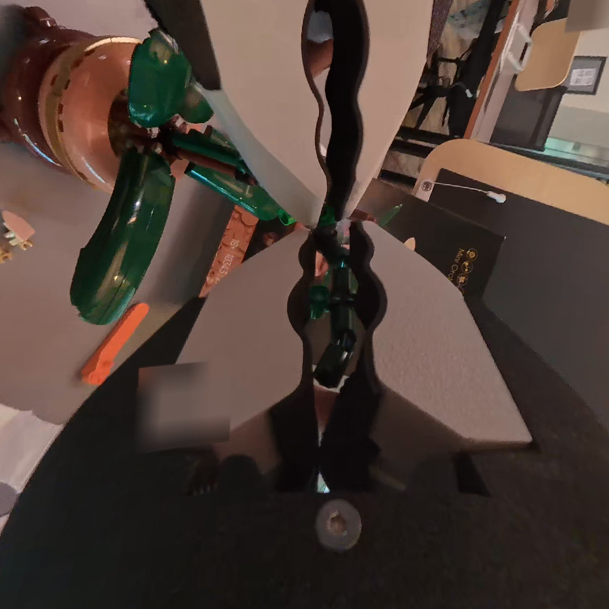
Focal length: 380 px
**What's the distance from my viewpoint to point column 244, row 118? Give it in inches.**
Approximately 3.5 inches.

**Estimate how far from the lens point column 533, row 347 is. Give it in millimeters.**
About 420 millimeters from the camera.

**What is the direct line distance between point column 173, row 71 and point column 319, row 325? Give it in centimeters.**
25.2 centimeters

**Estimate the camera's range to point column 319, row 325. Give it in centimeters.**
It's roughly 36.4 centimeters from the lens.

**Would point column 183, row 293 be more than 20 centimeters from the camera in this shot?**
Yep.

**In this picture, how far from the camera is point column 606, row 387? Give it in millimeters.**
411 millimeters from the camera.

